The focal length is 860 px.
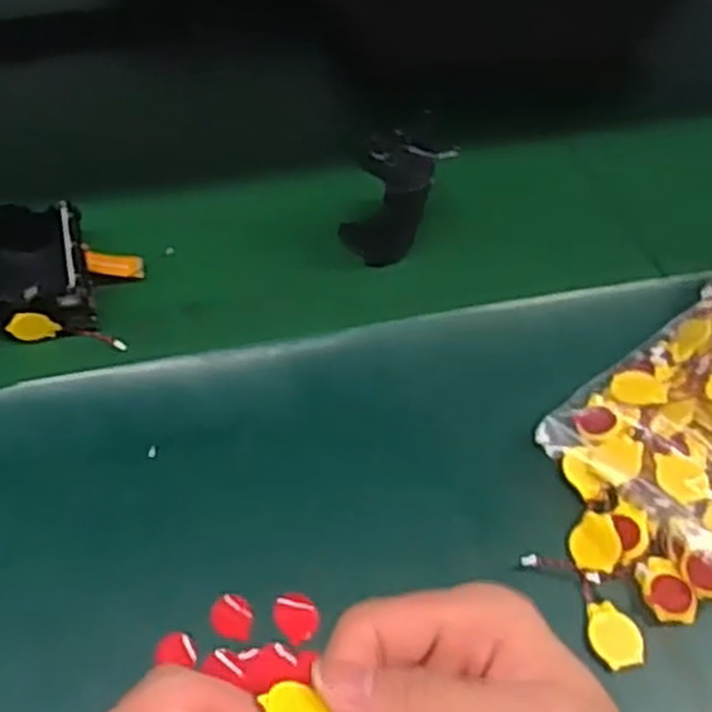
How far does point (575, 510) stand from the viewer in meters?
0.402

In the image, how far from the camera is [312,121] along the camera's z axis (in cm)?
58.3

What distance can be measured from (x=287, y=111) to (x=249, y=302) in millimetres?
184

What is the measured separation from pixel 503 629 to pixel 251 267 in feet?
0.821

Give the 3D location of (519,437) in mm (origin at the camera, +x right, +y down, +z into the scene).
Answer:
(71, 35, 412)

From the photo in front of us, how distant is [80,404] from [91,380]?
1.2 cm

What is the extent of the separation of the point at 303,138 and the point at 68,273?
0.719ft

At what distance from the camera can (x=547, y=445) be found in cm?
41.5

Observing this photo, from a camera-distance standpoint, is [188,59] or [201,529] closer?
[201,529]

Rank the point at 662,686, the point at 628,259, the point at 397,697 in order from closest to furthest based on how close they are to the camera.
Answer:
1. the point at 397,697
2. the point at 662,686
3. the point at 628,259

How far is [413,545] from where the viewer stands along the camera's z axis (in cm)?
39.1

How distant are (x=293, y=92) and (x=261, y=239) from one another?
0.520ft

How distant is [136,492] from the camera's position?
387 millimetres

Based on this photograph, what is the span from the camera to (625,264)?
0.511m

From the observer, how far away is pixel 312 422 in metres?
0.400

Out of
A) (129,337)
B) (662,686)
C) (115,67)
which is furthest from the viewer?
(115,67)

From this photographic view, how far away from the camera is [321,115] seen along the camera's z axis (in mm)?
590

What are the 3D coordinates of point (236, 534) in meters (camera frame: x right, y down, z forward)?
(-0.054, 0.077, 0.389)

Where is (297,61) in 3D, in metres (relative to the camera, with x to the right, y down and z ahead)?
(-0.043, -0.213, 0.604)

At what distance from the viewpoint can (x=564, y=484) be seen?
0.408m

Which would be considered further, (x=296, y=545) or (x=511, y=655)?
(x=296, y=545)

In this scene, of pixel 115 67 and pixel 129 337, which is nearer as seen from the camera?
pixel 129 337

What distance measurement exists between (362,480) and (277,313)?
0.361 feet
